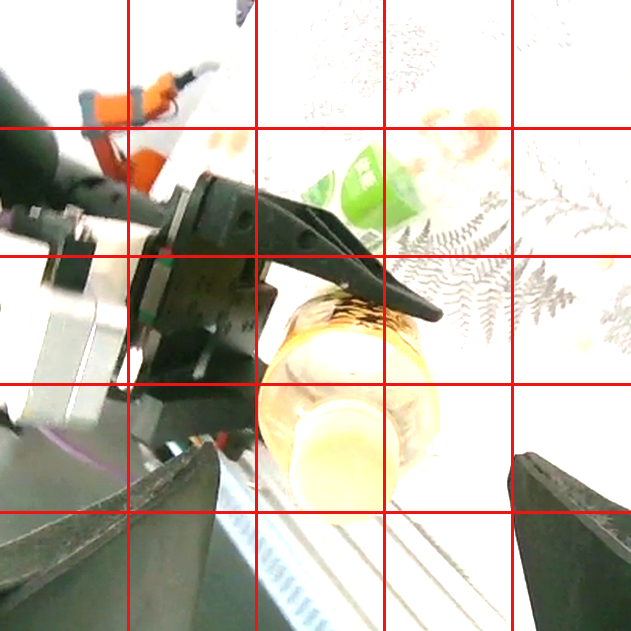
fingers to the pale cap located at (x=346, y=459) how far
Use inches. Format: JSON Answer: {"estimate_in": 0.8}
